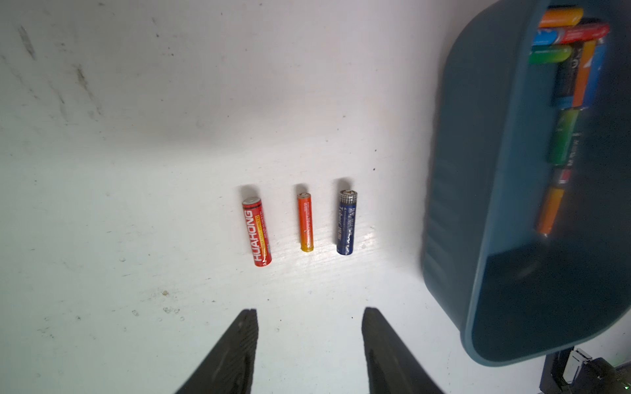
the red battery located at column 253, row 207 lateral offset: 4.0 centimeters left.
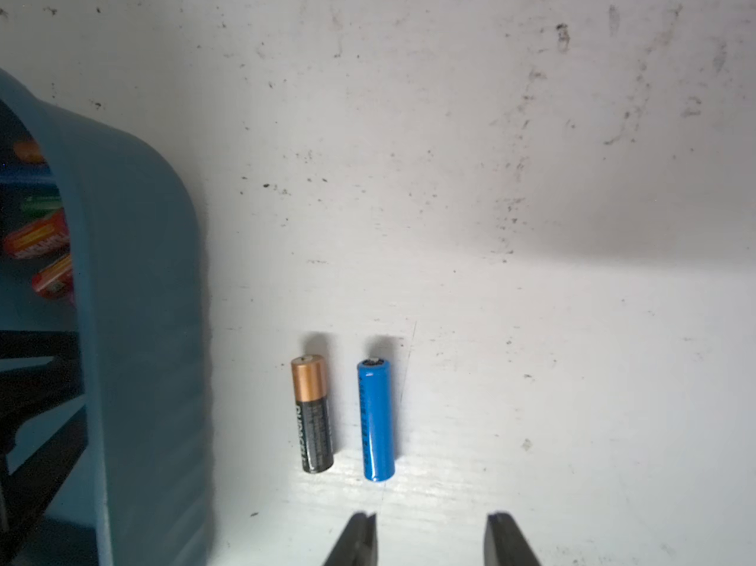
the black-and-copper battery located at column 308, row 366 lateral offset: 4.8 centimeters left.
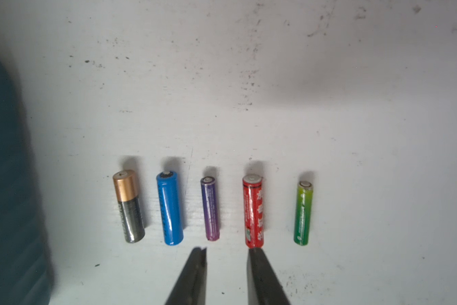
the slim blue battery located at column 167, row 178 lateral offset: 3.6 centimeters left.
